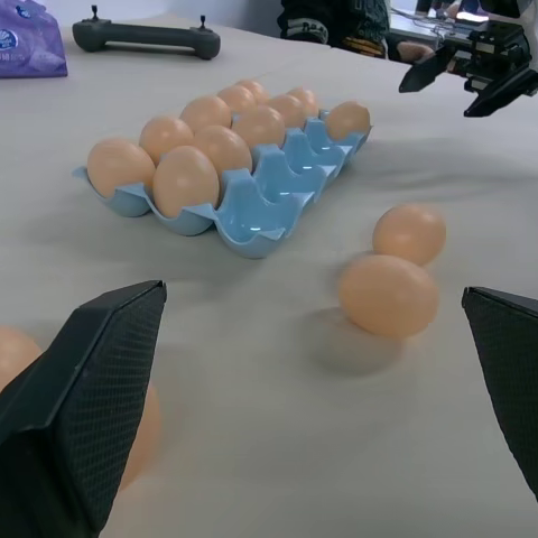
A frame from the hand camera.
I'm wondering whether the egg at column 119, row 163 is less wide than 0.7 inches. No.
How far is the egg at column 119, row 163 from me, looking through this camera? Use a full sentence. In camera coordinates, the egg at column 119, row 163 has a depth of 25.8 centimetres.
